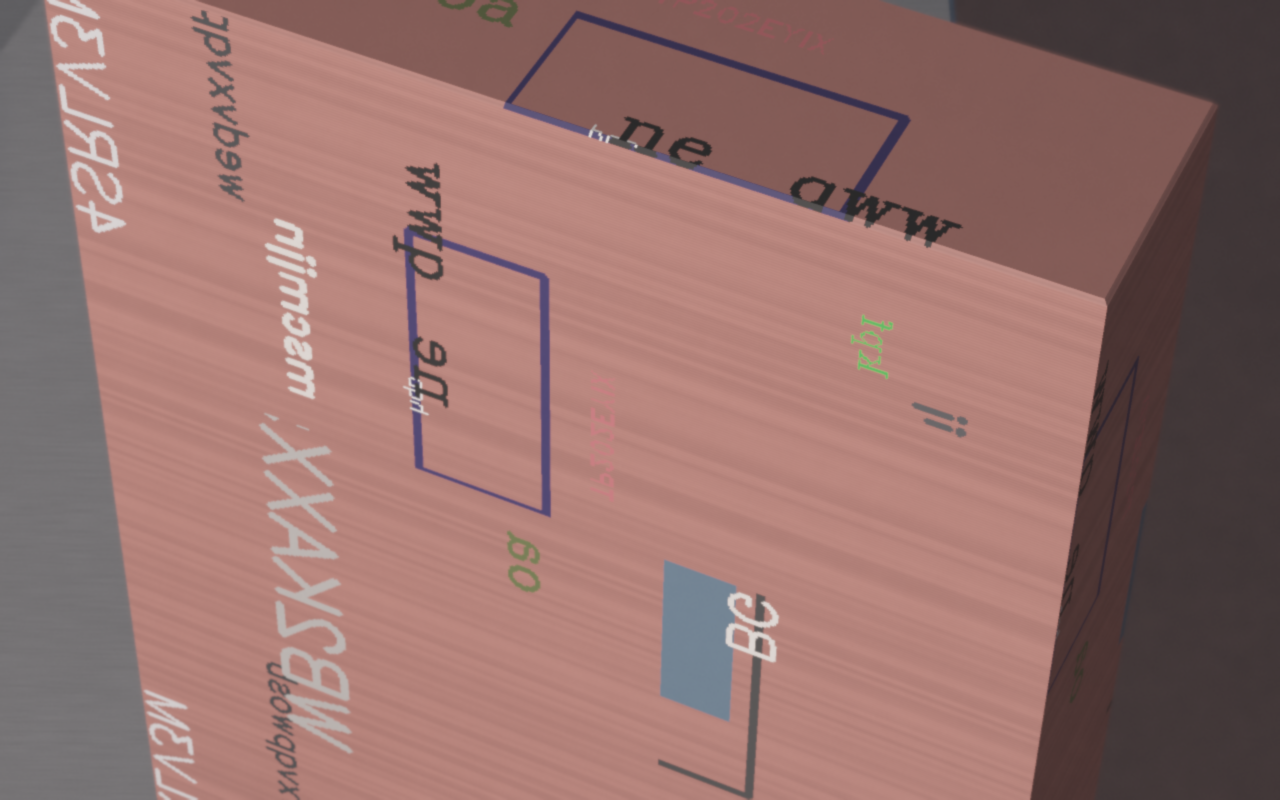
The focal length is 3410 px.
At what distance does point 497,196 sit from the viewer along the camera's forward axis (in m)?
0.582

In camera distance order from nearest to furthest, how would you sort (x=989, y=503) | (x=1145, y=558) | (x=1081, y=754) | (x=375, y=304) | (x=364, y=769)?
(x=989, y=503) → (x=375, y=304) → (x=1081, y=754) → (x=364, y=769) → (x=1145, y=558)

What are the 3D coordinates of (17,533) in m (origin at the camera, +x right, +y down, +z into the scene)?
(-0.161, 0.035, 0.884)

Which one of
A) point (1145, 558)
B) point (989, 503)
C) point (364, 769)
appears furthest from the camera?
point (1145, 558)

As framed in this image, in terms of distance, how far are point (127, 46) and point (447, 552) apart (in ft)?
0.392

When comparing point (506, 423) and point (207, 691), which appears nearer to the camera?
point (506, 423)

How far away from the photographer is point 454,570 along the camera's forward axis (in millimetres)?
658

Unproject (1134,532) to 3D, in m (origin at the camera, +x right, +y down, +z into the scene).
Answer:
(0.092, 0.025, 0.637)

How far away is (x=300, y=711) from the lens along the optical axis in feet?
2.343

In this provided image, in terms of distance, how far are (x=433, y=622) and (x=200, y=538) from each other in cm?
5.3

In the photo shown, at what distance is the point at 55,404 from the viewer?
0.916m

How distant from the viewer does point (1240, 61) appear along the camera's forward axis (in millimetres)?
2182

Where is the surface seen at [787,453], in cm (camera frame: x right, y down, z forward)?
(2.6, 0.9, 59.2)

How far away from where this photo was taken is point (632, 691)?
65.8 cm

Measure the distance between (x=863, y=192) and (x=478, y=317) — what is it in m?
0.085

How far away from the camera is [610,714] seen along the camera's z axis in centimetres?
66.6

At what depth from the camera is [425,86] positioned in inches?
22.50

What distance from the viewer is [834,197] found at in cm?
55.1

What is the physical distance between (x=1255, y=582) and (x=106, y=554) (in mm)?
1103

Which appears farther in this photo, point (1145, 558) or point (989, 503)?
point (1145, 558)

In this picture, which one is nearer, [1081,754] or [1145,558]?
[1081,754]

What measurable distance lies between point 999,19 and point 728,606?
1620mm

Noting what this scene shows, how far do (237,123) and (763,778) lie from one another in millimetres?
165
